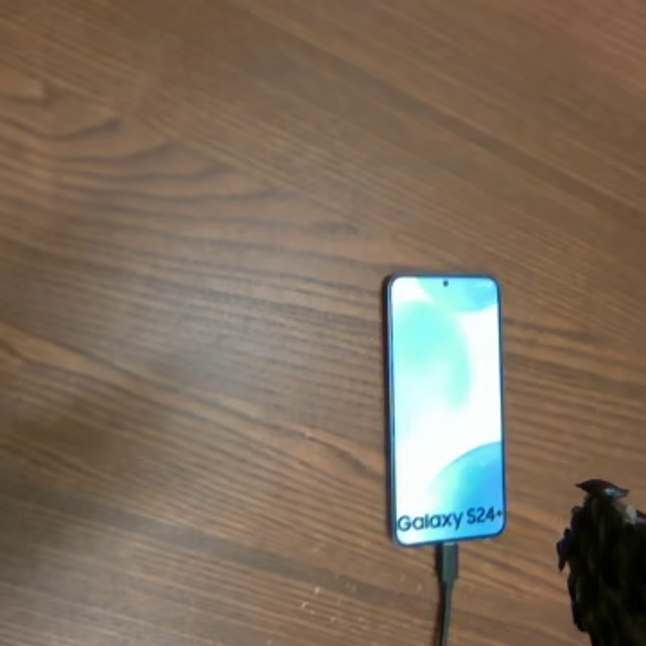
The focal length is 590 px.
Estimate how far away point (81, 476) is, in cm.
30.0
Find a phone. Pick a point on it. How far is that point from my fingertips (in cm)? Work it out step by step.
Where the fingertips would meet: pixel (246, 530), depth ≈ 9.5 cm
Phone: pixel (444, 316), depth ≈ 34.6 cm
Ahead = object depth − fingertip depth = 34.6 − 9.5 = 25.1 cm
Right of the fingertips ≈ 11.5 cm
Down from the fingertips ≈ -3.8 cm
Straight-line distance = √(ahead² + right² + down²) = √(25.1² + 11.5² + (-3.8)²) = 27.9 cm
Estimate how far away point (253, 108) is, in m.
0.33
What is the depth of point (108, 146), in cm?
31.0
